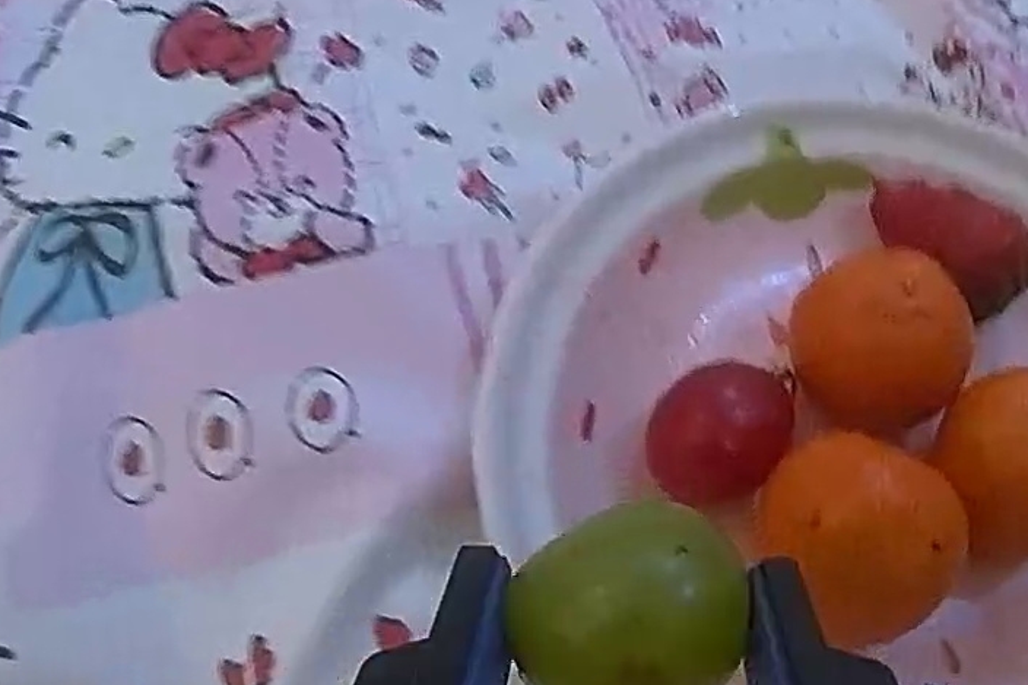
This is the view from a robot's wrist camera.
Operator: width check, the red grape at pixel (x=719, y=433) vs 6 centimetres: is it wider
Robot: no
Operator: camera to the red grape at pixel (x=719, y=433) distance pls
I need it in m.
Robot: roughly 0.179 metres
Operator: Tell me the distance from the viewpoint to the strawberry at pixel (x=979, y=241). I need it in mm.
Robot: roughly 209 millimetres
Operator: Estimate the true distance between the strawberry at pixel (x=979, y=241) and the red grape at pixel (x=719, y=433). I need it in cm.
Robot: roughly 8.6 centimetres
